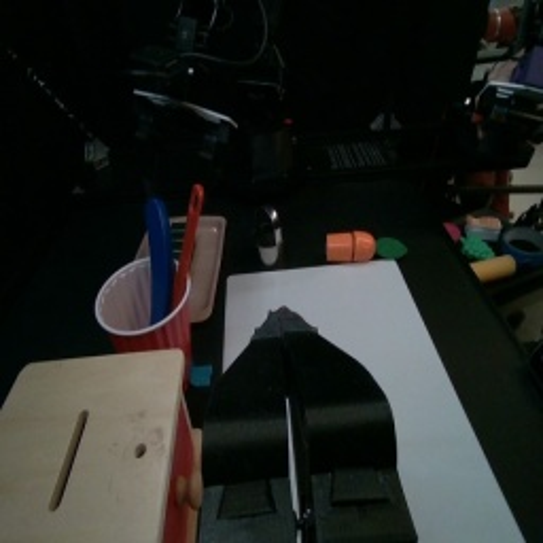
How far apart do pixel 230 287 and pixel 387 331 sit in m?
0.227

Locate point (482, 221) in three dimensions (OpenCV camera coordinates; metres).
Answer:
(0.523, -0.104, 0.805)

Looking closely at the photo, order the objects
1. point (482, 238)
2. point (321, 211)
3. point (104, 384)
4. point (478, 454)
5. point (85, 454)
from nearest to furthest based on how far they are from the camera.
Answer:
point (85, 454) → point (104, 384) → point (478, 454) → point (321, 211) → point (482, 238)

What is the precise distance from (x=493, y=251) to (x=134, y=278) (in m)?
0.805

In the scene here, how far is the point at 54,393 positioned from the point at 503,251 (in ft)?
2.887

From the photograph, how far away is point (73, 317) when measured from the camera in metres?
0.478

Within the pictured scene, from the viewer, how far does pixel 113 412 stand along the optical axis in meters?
0.250

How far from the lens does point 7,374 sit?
417mm

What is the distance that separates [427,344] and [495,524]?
15.9 cm

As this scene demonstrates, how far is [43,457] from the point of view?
23.0 cm

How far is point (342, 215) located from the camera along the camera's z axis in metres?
0.606

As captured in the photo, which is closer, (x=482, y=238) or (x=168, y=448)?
(x=168, y=448)

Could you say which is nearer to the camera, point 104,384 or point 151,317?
point 104,384

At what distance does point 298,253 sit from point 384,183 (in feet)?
0.861

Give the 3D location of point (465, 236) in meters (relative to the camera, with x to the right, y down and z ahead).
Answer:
(0.480, -0.076, 0.805)

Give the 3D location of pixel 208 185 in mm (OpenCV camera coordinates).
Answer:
(-135, -148, 701)

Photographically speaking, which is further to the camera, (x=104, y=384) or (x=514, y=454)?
(x=514, y=454)

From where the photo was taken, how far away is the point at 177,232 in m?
0.594

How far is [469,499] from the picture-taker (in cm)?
29.4

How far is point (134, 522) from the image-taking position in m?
0.202

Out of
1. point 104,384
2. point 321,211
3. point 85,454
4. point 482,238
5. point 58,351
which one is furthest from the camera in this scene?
point 482,238

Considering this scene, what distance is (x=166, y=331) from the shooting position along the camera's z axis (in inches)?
12.38

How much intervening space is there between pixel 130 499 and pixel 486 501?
0.301 meters
